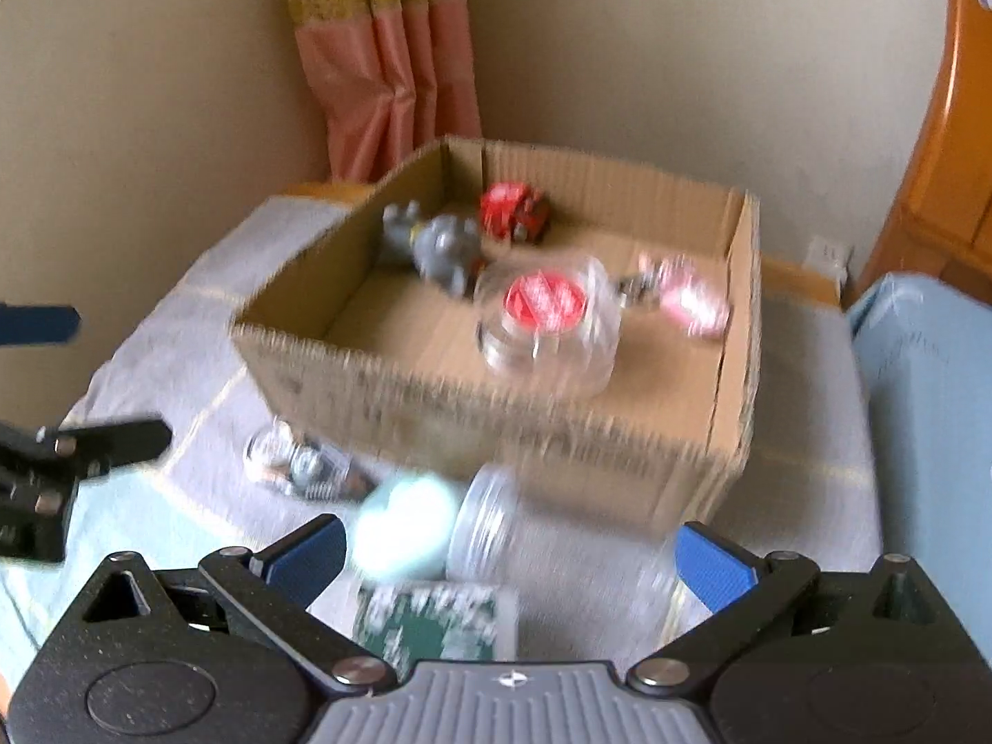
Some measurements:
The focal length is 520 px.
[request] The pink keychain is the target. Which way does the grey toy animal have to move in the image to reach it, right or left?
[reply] Right.
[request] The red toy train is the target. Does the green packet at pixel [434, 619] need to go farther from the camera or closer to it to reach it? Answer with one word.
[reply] Farther.
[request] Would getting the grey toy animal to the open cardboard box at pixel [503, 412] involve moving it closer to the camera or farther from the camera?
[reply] Closer.
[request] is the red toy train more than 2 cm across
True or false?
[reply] True.
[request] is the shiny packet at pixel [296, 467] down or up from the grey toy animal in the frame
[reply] Down.
